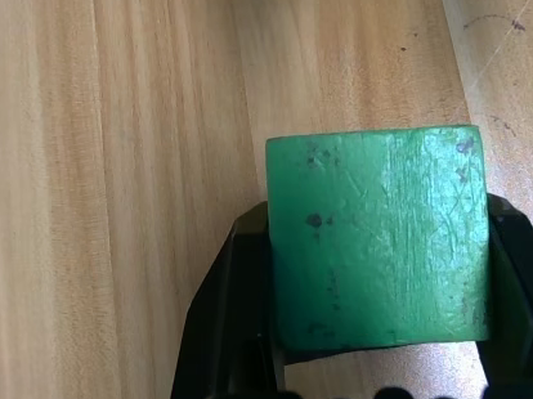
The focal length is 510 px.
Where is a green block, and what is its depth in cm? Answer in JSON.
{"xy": [380, 211], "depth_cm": 9.2}
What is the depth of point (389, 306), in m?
0.09
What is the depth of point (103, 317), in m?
0.18
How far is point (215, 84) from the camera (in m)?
0.19
